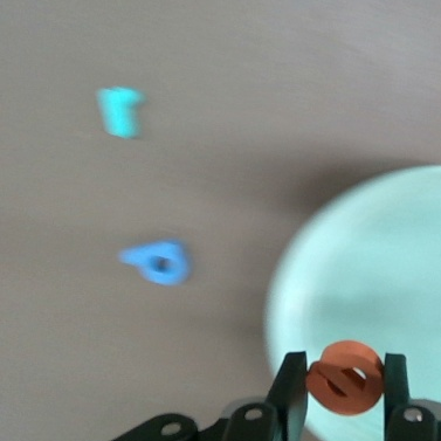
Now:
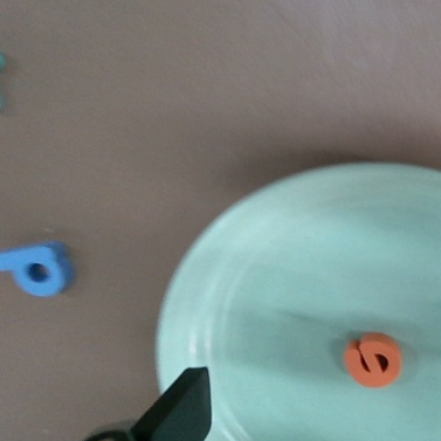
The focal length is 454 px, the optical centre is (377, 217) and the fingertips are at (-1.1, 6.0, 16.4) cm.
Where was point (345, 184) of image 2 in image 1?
[411, 184]
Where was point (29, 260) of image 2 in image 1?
[156, 255]
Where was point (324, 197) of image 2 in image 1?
[394, 195]
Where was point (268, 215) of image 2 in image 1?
[354, 213]
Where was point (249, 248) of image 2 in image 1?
[338, 241]
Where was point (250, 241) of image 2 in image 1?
[340, 235]
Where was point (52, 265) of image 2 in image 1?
[176, 257]
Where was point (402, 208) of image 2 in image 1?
out of view
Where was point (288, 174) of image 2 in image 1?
[364, 178]
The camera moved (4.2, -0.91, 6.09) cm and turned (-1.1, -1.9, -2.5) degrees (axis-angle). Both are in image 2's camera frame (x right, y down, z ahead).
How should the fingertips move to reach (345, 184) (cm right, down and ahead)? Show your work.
Match in image 1: (411, 184)
Lens distortion: small
With the camera's turn undone = (411, 184) rotated by (1.1, 1.9, 2.5) degrees = (428, 177)
Parallax in x = 428 - 345 = 83 px
Pixels from centre = 428 - 377 = 51 px
Depth = (focal length * move right - pixels from centre * move ahead) / parallax = (454 * 4.2 - 51 * 6.09) / 83 = (1906.8 - 310.59) / 83 = 1596.21 / 83 = 19.2 cm
Right of the camera = (x - centre x) * depth / focal length = (345 - 377) * 19.2 / 454 = -1.4 cm
Down from the camera = (y - centre y) * depth / focal length = (184 - 217) * 19.2 / 454 = -1.4 cm
Offset = (right, down, depth) - fingertips = (-1.4, -1.4, 19.2) - (-1.1, 6.0, 16.4) = (-0.3, -7.4, 2.8) cm
Between the fingers? no
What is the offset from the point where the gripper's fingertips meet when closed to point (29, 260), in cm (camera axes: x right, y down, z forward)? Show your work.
Match in image 1: (156, 255)
Lens distortion: small
With the camera's turn undone = (156, 255) rotated by (1.1, 1.9, 2.5) degrees = (173, 237)
Parallax in x = 173 - 29 = 144 px
Pixels from centre = 173 - 377 = -204 px
Depth = (focal length * move right - pixels from centre * move ahead) / parallax = (454 * 4.2 - (-204) * 6.09) / 144 = (1906.8 - (-1242.36)) / 144 = 3149.16 / 144 = 21.9 cm
Right of the camera ≈ -17.0 cm
Down from the camera ≈ 2.1 cm
Offset = (right, down, depth) - fingertips = (-17.0, 2.1, 21.9) - (-1.1, 6.0, 16.4) = (-15.9, -3.9, 5.5) cm
Between the fingers? no
